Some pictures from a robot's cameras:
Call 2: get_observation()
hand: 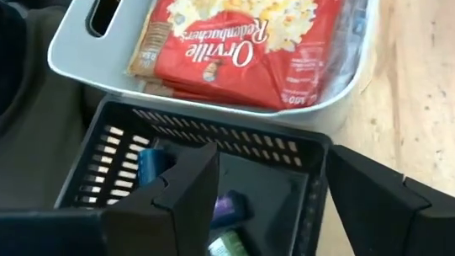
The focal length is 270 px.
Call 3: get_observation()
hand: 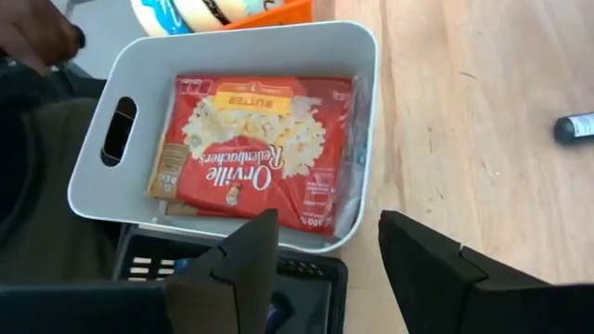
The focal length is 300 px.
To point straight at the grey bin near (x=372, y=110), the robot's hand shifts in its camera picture up.
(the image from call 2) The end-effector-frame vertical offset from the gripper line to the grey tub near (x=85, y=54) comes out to 2.2 cm up.
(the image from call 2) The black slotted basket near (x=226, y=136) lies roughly 6.2 cm from the fingertips.
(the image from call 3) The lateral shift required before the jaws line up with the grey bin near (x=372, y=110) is 2.8 cm right.
